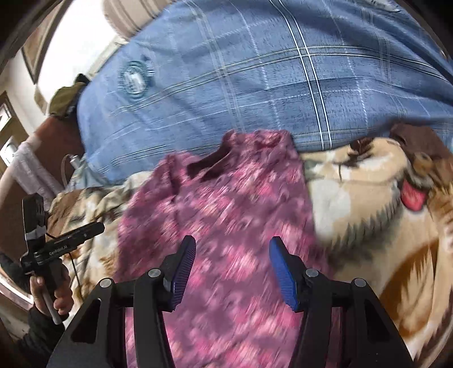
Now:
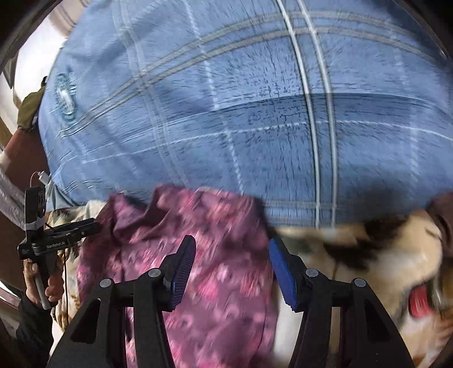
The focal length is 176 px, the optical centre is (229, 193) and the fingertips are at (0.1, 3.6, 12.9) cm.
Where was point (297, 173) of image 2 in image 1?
[308, 117]
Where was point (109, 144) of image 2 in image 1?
[180, 113]
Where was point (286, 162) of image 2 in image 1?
[302, 112]
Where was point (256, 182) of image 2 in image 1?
[288, 125]
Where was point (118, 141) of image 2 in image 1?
[193, 108]
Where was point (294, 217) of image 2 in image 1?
[309, 141]
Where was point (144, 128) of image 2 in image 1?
[218, 100]
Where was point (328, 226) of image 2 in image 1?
[329, 147]
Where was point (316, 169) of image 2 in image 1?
[316, 114]
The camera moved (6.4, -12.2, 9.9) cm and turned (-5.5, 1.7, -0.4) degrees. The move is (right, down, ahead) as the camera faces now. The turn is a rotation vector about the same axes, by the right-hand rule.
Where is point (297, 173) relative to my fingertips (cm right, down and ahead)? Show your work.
Match in image 1: (308, 117)
Lens distortion: too large to triangulate
Depth ≈ 12.0 cm
Right of the camera ≈ 4.9 cm
Down from the camera ≈ -1.5 cm
From the fingertips = (right, down, depth) − fingertips = (4.9, -1.5, 12.0) − (0.1, 3.6, 12.9) = (4.8, -5.1, -0.9) cm
Between the fingers? no
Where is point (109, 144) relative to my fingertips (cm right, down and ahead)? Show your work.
Match in image 1: (180, 113)
Lens distortion: too large to triangulate
Depth ≈ 19.4 cm
Right of the camera ≈ -16.7 cm
Down from the camera ≈ -6.8 cm
From the fingertips = (right, down, depth) − fingertips = (-16.7, -6.8, 19.4) − (0.1, 3.6, 12.9) = (-16.8, -10.4, 6.5) cm
Between the fingers? no
